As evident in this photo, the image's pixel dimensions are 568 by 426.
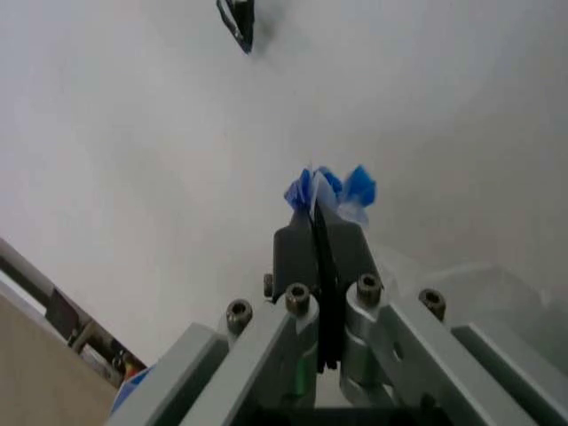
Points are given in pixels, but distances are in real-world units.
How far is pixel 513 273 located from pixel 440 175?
0.162m

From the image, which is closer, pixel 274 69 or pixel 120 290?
pixel 274 69

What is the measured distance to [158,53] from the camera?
0.404m

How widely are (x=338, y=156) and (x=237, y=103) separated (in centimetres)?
15.2

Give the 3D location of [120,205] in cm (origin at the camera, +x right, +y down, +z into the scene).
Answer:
(-31.4, -1.1, 56.6)

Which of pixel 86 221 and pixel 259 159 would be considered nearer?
pixel 259 159

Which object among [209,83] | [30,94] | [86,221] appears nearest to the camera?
[209,83]

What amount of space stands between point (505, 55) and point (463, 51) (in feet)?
0.133

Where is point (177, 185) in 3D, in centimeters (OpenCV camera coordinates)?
(-17.8, -3.7, 50.2)

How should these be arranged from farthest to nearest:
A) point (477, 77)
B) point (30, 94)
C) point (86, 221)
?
1. point (86, 221)
2. point (30, 94)
3. point (477, 77)

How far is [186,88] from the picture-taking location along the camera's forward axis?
1.366ft

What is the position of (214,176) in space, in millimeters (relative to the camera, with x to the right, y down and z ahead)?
(-107, -46, 473)

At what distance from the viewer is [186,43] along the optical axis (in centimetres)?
38.7

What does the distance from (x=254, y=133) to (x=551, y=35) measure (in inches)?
13.38

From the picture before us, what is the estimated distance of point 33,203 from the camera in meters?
0.641

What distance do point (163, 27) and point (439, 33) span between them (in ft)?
1.118

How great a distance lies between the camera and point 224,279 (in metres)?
0.577

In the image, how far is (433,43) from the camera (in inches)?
12.34

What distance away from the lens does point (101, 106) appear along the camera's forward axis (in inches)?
18.55

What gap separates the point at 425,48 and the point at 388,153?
0.101 m

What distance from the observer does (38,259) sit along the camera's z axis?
29.13 inches

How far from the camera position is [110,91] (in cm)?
45.4

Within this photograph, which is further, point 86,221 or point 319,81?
point 86,221
